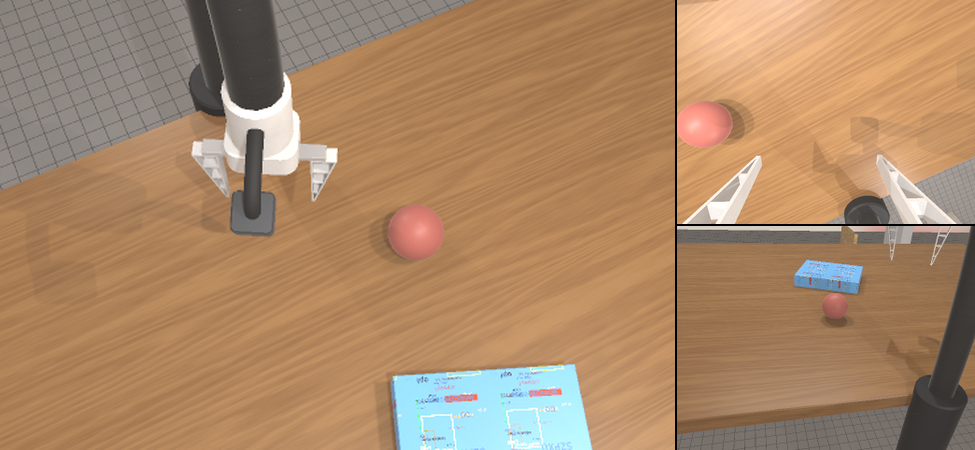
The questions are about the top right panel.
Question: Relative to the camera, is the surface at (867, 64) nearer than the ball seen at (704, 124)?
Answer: No.

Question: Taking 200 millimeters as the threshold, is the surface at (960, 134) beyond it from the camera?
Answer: Yes.

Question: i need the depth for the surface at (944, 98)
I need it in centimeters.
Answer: Approximately 29.2 centimeters.

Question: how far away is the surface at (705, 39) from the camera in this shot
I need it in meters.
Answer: Close to 0.248 meters.

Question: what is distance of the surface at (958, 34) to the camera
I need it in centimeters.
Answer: Around 26.0 centimeters.

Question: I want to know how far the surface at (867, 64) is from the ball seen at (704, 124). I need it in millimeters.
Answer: Just about 238 millimeters.

